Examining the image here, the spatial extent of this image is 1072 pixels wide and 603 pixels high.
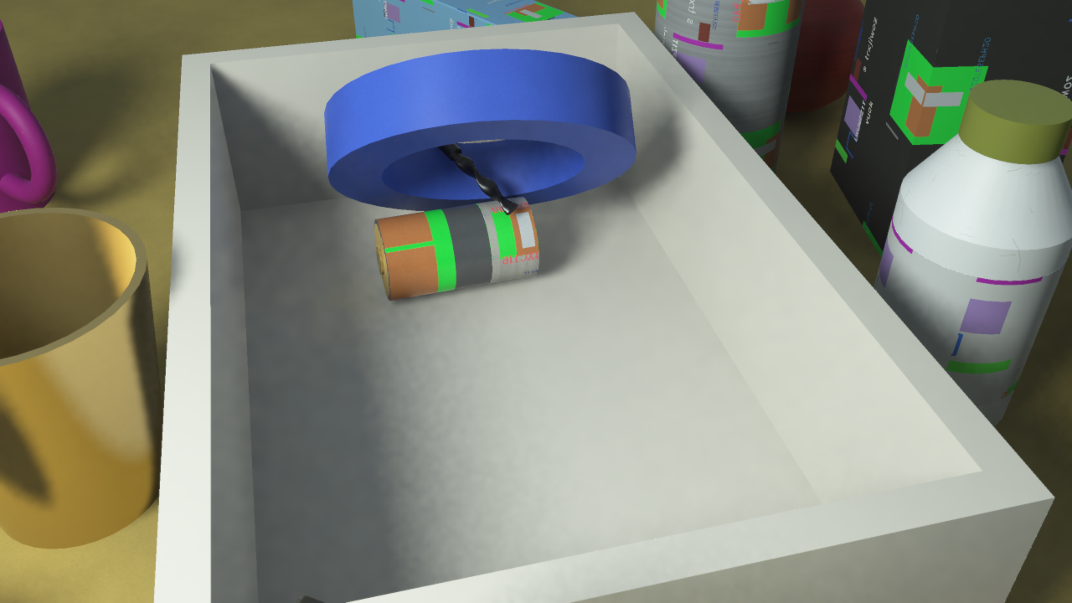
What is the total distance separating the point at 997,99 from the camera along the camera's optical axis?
0.993 feet

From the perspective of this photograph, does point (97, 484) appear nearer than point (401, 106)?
Yes

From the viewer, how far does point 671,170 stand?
412mm

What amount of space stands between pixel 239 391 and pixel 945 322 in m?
0.231

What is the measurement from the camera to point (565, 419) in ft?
1.158

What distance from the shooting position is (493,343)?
0.385 meters

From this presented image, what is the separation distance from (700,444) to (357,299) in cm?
15.2

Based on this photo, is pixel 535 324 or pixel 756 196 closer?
pixel 756 196

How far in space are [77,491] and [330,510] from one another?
0.244 feet

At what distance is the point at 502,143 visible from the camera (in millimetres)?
415

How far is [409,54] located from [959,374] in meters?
0.256

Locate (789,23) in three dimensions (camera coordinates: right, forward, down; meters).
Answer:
(0.107, 0.422, -0.117)

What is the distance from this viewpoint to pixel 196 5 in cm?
66.1

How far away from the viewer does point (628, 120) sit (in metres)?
0.357

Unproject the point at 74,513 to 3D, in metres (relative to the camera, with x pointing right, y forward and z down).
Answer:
(-0.138, 0.301, 0.064)

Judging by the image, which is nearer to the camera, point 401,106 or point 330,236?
point 401,106

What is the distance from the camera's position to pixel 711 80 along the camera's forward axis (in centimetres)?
43.1

